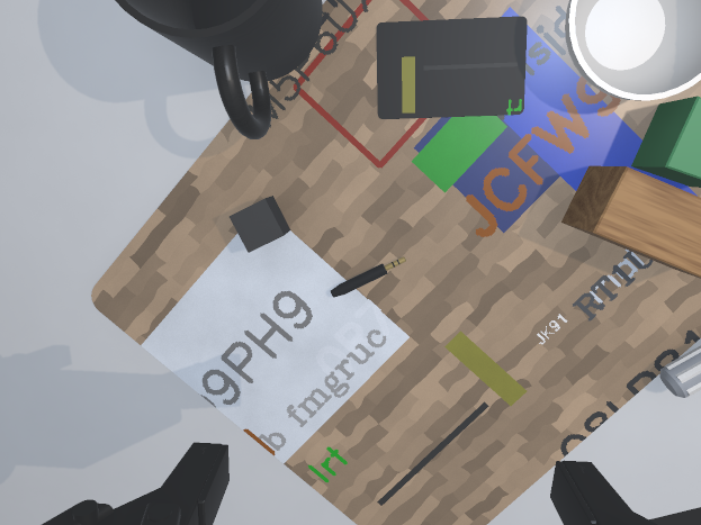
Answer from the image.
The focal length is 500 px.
As far as I can tell, the mug at pixel 252,35 is 21.1 centimetres from the camera.
As far as I can tell, the plug at pixel 365,278 is 31.5 centimetres from the camera.
The camera's distance to point 692,24 comes out to 27.3 centimetres.
In the real scene, the mug at pixel 252,35 and the card at pixel 451,68 are separated by 13.2 centimetres, point to point.
The camera sees the bowl at pixel 639,43 at a depth of 28.5 centimetres.
A straight line from the block at pixel 260,224 to the plug at pixel 365,278 would be 7.3 centimetres long.
